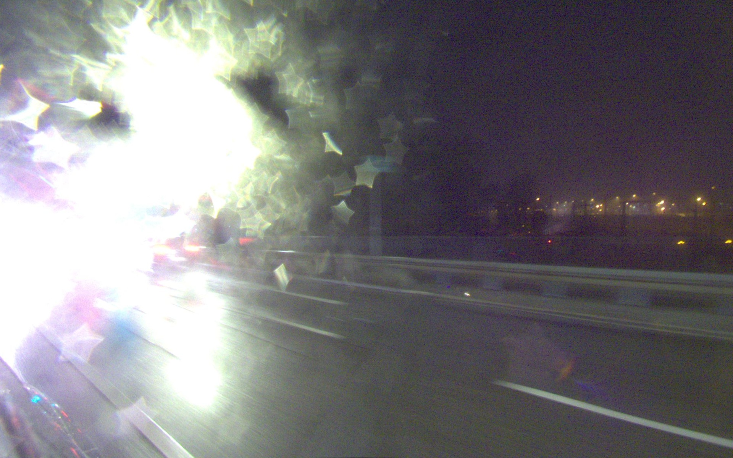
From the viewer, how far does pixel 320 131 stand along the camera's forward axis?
2.45 metres

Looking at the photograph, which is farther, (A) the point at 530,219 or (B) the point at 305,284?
(A) the point at 530,219

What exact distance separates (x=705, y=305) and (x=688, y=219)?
1785cm

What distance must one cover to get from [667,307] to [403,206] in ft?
53.0

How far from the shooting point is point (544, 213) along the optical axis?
200 ft

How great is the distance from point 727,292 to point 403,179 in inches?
593

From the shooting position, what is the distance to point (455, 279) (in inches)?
400

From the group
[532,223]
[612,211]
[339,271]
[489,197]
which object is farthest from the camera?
[532,223]

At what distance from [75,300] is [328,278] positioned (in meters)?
6.32

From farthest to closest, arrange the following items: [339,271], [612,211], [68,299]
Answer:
[612,211] → [339,271] → [68,299]

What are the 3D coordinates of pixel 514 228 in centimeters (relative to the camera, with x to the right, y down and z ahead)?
(2812, 14, 6967)

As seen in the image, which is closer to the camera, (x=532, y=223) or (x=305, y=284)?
(x=305, y=284)

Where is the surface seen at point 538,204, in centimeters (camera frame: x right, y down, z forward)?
(2844, -358, 6093)

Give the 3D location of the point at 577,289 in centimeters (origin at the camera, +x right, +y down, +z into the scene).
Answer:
(451, 126, 793)

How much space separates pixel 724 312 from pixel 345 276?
27.0ft

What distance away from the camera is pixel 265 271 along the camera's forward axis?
567 inches

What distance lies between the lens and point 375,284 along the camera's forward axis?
10264 mm

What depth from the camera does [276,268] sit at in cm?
1440

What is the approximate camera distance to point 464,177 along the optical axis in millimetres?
50021

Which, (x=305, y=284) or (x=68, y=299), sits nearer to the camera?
(x=68, y=299)

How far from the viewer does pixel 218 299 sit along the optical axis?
82.2ft

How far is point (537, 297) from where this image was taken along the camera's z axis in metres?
7.63

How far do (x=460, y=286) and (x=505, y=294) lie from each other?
125 cm
